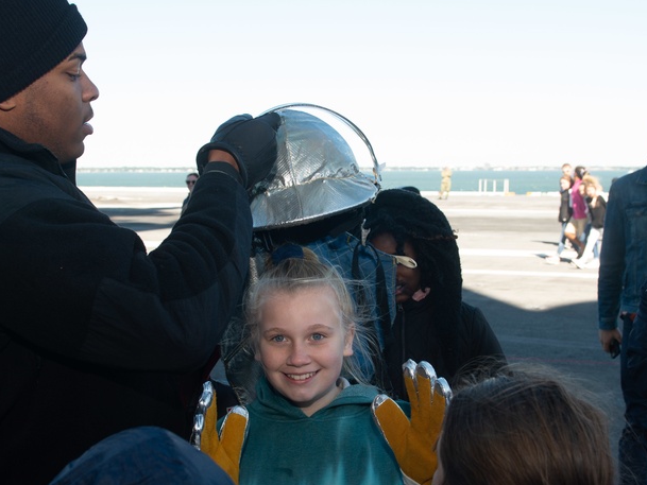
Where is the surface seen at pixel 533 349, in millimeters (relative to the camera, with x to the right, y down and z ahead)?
(2078, 1059, 7400)

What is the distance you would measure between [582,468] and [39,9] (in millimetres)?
1271

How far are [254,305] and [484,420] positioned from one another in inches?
30.8

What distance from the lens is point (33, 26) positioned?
1451 mm

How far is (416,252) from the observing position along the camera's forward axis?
280 cm

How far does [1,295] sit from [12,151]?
337mm

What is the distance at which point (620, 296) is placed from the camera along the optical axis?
4.22 m

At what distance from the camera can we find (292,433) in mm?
1790

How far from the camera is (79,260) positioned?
1192mm

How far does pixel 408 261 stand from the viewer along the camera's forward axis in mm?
2518

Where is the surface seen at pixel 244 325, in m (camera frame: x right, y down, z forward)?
(-0.21, 0.22, 2.02)

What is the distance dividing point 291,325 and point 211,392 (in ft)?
0.92

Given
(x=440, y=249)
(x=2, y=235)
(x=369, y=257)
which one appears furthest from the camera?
(x=440, y=249)

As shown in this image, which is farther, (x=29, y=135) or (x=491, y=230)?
(x=491, y=230)

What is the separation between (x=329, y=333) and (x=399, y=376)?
80 centimetres

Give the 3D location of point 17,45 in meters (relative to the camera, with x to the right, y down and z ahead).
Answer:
(-0.55, -0.35, 1.44)

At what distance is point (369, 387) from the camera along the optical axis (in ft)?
6.08

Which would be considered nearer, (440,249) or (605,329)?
(440,249)

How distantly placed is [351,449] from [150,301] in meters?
0.75

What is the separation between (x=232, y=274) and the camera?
1347 millimetres

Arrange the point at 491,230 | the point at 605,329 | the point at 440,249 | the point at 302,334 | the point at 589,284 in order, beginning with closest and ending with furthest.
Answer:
the point at 302,334 → the point at 440,249 → the point at 605,329 → the point at 589,284 → the point at 491,230

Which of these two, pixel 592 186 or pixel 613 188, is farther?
pixel 592 186

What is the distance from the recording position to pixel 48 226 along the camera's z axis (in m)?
1.20
